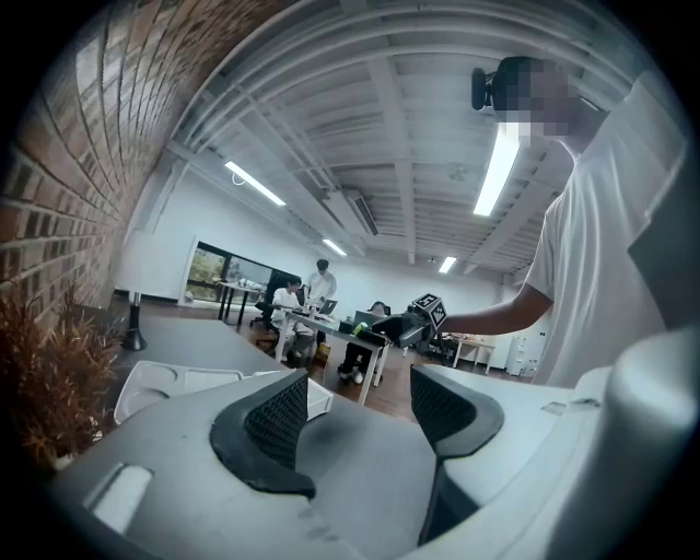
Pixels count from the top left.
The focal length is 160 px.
the spot at pixel (477, 280) distance from lens: 4.05 m
distance from camera to the spot at pixel (462, 206): 2.21 m
the spot at pixel (234, 206) camera range: 2.88 m
